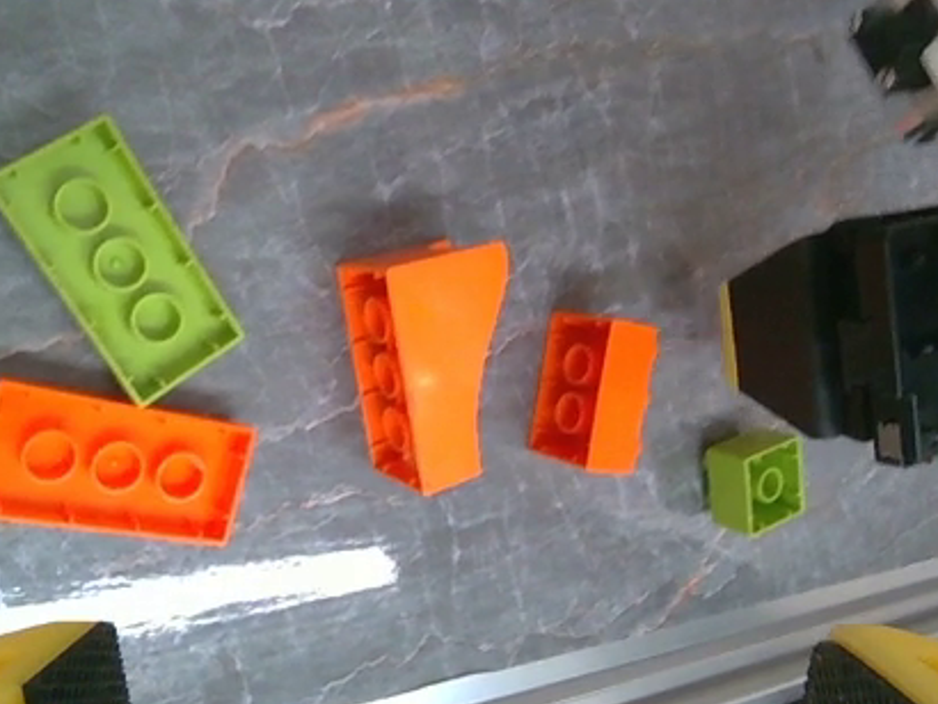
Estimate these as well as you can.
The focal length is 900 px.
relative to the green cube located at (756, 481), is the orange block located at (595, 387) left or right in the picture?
Left
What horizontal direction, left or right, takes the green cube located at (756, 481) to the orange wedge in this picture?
Left
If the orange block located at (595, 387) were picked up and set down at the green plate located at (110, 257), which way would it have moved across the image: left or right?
Left
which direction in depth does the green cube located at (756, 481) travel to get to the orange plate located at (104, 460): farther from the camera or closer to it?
Closer
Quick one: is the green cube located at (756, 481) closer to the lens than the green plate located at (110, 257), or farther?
Farther
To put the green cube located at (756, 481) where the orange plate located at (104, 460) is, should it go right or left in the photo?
Left
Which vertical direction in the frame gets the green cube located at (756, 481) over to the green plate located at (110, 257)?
Up
